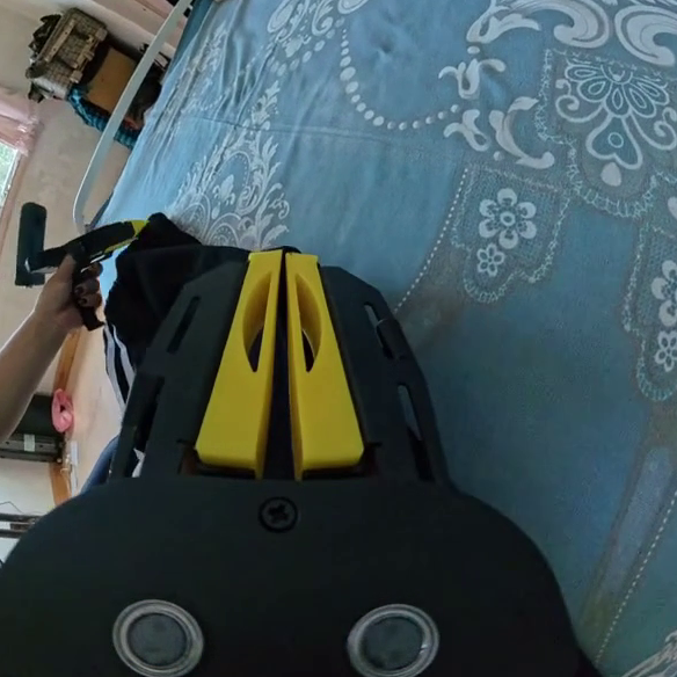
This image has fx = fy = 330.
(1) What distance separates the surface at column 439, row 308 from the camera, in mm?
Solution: 216 mm.
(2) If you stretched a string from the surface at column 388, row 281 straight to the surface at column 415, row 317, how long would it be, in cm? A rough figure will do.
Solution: 4 cm.
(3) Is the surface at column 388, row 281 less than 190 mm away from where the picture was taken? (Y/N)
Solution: N.
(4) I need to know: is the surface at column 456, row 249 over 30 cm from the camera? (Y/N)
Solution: N.
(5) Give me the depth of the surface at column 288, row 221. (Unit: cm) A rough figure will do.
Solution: 31 cm.
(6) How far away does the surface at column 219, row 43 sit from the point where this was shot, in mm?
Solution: 506 mm.
